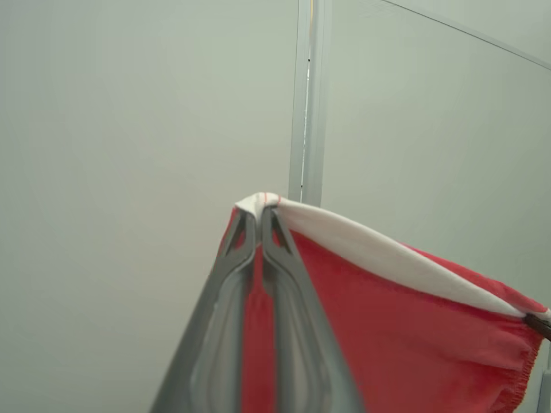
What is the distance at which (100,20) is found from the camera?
1.197 feet

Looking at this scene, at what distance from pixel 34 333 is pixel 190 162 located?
336mm

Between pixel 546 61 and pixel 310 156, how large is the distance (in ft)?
2.616

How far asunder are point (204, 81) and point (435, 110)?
492mm

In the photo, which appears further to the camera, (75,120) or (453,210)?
(453,210)

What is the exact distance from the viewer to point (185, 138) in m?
0.439

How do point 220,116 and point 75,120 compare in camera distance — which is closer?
point 75,120

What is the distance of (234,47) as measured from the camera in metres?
0.458

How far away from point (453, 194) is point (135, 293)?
0.686 metres

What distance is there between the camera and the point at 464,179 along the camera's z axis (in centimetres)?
67.5

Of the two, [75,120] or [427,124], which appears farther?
[427,124]

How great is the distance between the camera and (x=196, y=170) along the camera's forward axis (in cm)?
45.2

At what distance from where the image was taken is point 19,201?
343 mm

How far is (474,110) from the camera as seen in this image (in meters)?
0.668

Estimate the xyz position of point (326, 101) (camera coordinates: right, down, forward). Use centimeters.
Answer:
(9.4, -19.7, 52.8)

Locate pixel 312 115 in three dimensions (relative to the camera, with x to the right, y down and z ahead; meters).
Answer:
(0.068, -0.171, 0.525)

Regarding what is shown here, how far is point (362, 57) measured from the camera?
1.775 feet

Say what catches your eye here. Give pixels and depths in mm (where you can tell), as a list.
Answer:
- garment [398,333]
- metal post [313,114]: 526 mm
